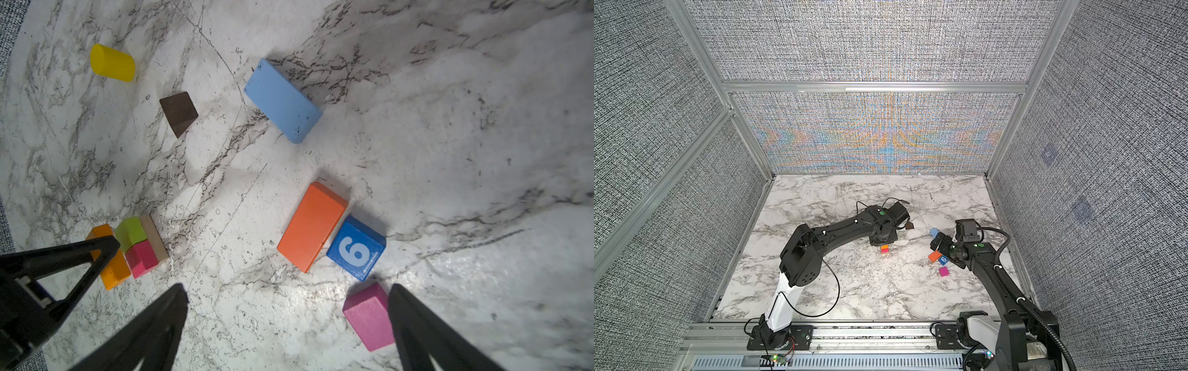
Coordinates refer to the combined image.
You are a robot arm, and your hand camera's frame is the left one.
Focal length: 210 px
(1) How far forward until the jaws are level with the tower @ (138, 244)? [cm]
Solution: 11.6 cm.
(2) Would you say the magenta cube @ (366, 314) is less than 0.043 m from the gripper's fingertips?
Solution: Nope.
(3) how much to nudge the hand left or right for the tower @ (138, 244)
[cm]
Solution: Left by 16.6 cm.
